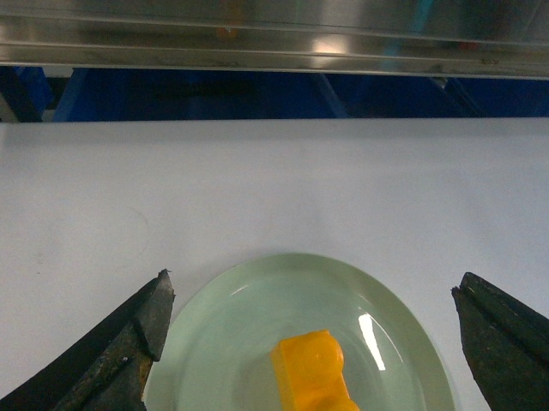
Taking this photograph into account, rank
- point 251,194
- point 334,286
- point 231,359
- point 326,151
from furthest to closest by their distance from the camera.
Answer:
point 326,151 > point 251,194 > point 334,286 > point 231,359

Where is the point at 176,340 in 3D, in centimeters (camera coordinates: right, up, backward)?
(-6.5, -8.1, -21.6)

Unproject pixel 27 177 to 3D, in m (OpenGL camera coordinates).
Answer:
(-0.205, 0.028, -0.279)

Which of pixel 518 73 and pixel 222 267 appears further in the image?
pixel 518 73

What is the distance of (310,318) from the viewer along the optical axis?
24.1 centimetres

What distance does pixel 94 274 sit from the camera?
242 mm

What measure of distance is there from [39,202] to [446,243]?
1.112 ft

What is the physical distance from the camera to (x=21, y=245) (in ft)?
0.81

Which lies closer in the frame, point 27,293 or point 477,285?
point 477,285

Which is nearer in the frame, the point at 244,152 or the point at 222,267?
the point at 222,267

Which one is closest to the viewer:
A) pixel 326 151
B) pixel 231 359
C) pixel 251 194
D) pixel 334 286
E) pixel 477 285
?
pixel 477 285

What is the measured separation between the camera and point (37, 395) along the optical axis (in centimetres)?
6.1

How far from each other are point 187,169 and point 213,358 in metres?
0.16

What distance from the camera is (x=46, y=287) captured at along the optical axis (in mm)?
232

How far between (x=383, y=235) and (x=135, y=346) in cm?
25.2

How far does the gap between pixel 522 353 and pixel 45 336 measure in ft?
0.82

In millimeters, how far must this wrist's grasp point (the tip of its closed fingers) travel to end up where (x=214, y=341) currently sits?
146

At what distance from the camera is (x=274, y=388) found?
21.1 centimetres

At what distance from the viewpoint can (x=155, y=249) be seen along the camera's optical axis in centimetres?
25.8

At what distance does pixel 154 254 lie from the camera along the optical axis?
0.26m

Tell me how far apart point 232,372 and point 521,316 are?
0.579 ft

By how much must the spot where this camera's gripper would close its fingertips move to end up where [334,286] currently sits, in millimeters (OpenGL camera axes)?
(30, -32, -152)

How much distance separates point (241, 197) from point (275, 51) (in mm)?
120

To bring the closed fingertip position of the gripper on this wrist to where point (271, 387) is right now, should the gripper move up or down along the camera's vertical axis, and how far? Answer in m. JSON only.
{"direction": "down", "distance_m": 0.086}

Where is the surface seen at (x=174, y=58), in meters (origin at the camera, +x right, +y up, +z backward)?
(-0.078, 0.114, -0.255)

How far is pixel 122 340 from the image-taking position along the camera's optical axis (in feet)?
0.24

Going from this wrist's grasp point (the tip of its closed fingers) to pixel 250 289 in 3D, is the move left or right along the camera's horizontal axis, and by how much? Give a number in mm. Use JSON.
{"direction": "left", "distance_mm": 30}
